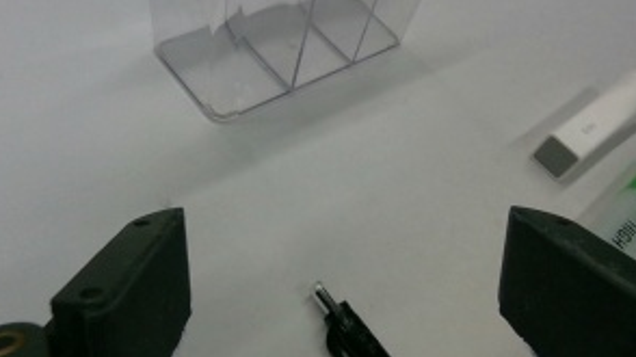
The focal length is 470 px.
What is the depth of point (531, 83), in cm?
27.5
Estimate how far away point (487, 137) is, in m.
0.24
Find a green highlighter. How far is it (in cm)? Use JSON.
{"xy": [632, 223], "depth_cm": 21.0}
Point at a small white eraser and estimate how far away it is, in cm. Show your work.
Position in the image: (628, 100)
Endpoints: (587, 107), (610, 136)
Size in the image = sqrt((610 - 587)^2 + (136 - 107)^2) = 37 px
True size ≈ 1.8 cm
Distance = focal length * true size / size in the image = 470 * 1.8 / 37 = 22.9 cm
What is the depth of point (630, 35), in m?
0.33
